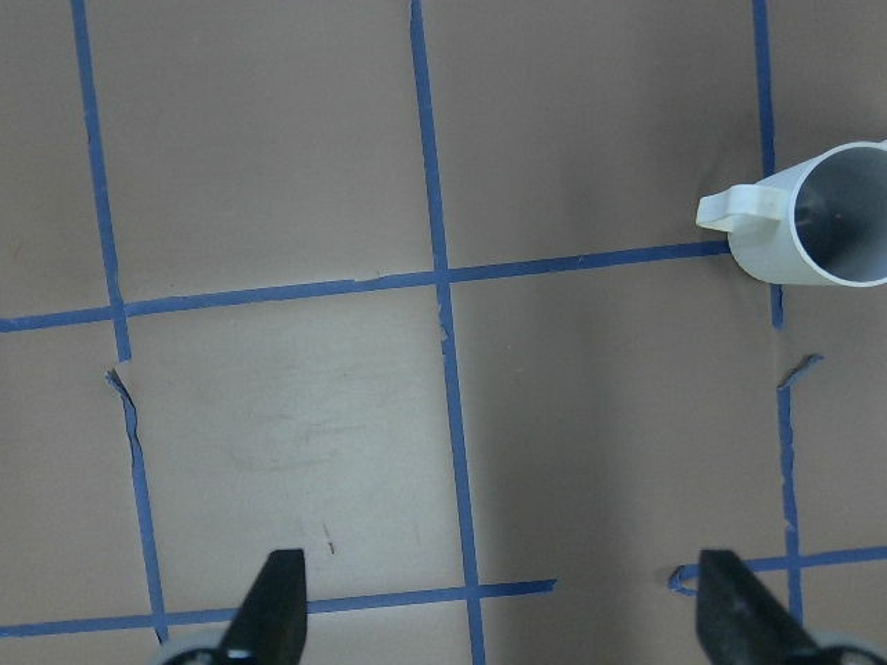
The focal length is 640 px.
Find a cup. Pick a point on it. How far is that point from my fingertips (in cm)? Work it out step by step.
Where the fingertips would meet: pixel (497, 565), depth ≈ 16.0 cm
Cup: pixel (808, 225), depth ≈ 45.8 cm
Forward = object depth − fingertip depth = 45.8 − 16.0 = 29.8 cm
Right of the fingertips ≈ 24.5 cm
Down from the fingertips ≈ -13.6 cm
Distance = √(forward² + right² + down²) = √(29.8² + 24.5² + (-13.6)²) = 40.9 cm
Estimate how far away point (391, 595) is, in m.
0.487
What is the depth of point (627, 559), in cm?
48.1
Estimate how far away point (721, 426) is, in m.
0.472
